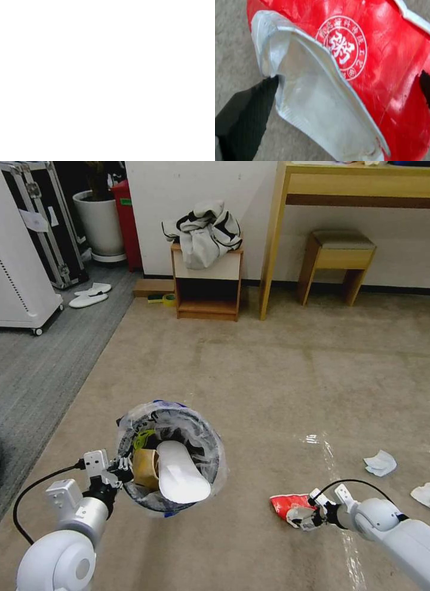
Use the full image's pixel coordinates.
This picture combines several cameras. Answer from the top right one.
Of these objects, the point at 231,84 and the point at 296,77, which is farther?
the point at 231,84

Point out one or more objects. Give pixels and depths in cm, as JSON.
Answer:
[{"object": "red wrapper", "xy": [362, 45], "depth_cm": 11.1}]

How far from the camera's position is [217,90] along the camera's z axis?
0.154 metres

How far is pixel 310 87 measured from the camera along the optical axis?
11.8 centimetres

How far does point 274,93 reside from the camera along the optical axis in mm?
121

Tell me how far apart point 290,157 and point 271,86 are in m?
0.048

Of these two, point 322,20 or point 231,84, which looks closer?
point 322,20

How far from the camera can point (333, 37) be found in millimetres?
113

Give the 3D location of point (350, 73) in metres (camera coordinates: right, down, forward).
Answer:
(0.018, -0.004, 0.108)

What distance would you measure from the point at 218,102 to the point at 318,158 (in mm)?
95

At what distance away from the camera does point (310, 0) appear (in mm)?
117

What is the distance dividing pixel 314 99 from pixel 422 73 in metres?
0.074

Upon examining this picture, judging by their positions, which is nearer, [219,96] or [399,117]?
[399,117]

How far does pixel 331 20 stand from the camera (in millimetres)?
115

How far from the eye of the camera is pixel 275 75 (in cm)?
11.9

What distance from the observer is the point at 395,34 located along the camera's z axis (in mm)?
112

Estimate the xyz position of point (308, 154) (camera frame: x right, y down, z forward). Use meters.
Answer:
(-0.011, 0.043, 0.135)
